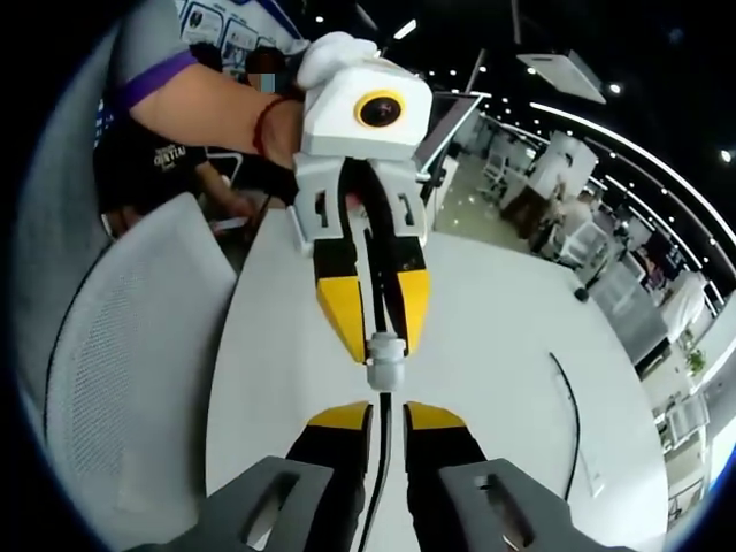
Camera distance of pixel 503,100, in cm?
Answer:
356.3
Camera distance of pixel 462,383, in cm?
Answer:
32.5
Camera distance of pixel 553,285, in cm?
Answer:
66.5
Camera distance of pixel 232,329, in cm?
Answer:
28.5
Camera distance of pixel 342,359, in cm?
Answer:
30.6
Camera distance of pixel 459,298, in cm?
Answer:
46.6
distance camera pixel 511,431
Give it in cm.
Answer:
27.7
